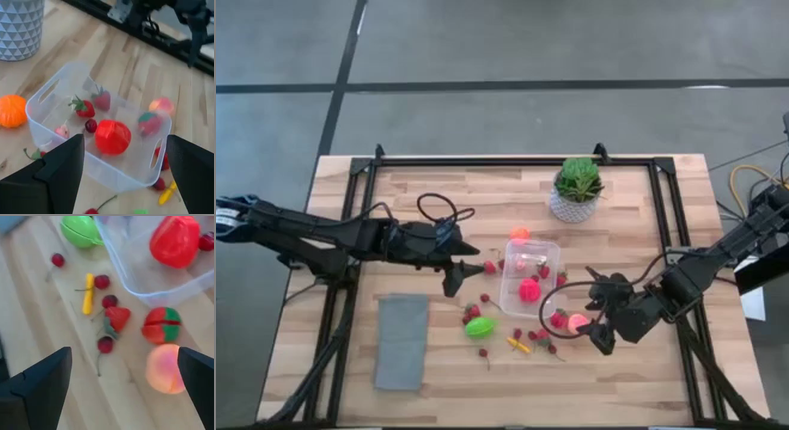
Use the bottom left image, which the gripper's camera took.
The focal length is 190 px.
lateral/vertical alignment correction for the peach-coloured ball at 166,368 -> Right 4.4cm, down 5.7cm.
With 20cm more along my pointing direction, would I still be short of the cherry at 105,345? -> No.
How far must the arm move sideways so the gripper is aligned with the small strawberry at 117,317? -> Left 0.4cm.
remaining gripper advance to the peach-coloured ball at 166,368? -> 7.2cm.
